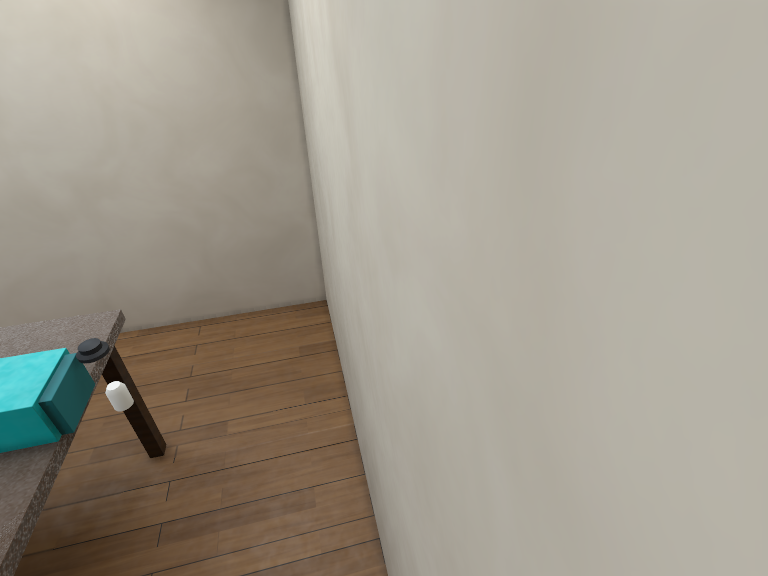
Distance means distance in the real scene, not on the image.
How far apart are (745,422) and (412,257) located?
0.37 metres

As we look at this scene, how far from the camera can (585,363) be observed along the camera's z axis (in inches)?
7.80

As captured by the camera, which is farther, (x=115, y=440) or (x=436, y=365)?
(x=115, y=440)

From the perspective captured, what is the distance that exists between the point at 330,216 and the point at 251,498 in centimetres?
120.2

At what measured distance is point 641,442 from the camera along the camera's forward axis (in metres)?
0.17

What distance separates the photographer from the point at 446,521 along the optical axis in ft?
1.69

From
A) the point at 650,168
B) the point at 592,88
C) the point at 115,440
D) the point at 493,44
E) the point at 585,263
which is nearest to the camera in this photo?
the point at 650,168

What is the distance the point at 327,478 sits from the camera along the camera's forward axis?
1775 mm

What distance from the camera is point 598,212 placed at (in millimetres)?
174

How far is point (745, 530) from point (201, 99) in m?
2.38

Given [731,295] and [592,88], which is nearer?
[731,295]

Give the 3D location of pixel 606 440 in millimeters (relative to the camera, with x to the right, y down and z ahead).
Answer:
(103, 71, 192)

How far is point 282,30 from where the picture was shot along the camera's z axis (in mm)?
1960

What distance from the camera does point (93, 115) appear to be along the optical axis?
1.96 meters

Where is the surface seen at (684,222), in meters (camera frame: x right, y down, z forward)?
(0.099, -0.022, 0.136)

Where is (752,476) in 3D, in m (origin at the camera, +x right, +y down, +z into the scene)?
(0.113, 0.058, 0.127)

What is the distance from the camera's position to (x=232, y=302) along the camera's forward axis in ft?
8.84

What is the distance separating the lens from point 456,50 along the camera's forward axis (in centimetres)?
28.1

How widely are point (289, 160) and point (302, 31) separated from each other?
0.92 metres

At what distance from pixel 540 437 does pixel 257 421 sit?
199.8 centimetres

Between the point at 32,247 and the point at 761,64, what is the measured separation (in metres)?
2.90

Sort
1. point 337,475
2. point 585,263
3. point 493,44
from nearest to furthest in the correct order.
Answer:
point 585,263, point 493,44, point 337,475

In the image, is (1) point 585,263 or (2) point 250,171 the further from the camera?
(2) point 250,171
